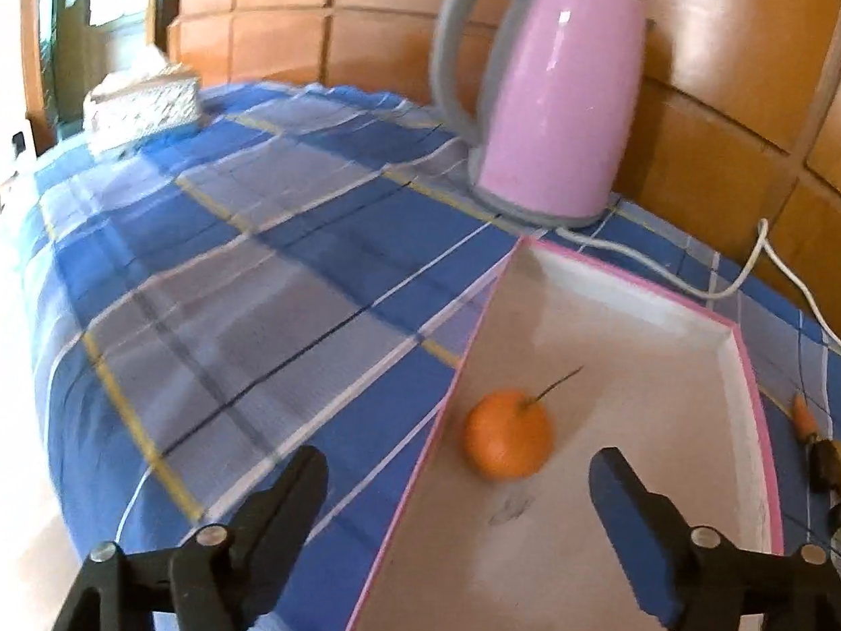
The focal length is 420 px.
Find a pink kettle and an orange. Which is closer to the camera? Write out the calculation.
Pink kettle: pixel (555, 98), depth ≈ 28.2 cm
Orange: pixel (509, 433), depth ≈ 16.1 cm
Comparison: 16.1 < 28.2
Closer: orange
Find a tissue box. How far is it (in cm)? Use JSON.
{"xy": [144, 105], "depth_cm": 34.6}
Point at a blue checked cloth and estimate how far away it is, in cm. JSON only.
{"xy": [225, 307], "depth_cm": 22.3}
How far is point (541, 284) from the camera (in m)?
0.285
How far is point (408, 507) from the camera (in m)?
0.143
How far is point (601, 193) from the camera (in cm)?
35.1
